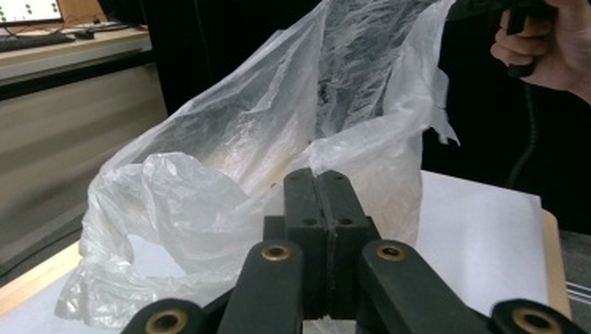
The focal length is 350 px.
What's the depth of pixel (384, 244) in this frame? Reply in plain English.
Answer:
The distance from the camera to pixel (384, 244) is 75 millimetres.
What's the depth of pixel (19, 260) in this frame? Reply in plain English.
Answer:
The distance from the camera to pixel (19, 260) is 1396 millimetres.
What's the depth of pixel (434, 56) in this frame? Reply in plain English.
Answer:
The distance from the camera to pixel (434, 56) is 165 millimetres.
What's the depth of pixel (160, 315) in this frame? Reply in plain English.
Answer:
The distance from the camera to pixel (160, 315) is 57 millimetres.
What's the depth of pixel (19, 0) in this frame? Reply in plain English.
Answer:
The distance from the camera to pixel (19, 0) is 1520 millimetres.
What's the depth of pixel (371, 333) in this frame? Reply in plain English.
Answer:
The distance from the camera to pixel (371, 333) is 71 millimetres.
